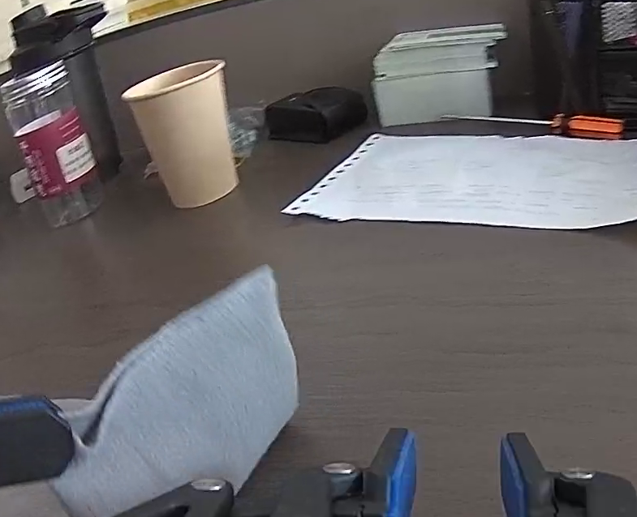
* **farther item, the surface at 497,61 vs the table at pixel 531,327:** the surface at 497,61
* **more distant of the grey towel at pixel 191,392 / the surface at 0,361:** the surface at 0,361
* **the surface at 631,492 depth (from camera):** 3.0 inches
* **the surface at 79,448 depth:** 5.9 inches
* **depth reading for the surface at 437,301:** 10.7 inches
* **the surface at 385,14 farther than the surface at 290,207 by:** 4.5 inches
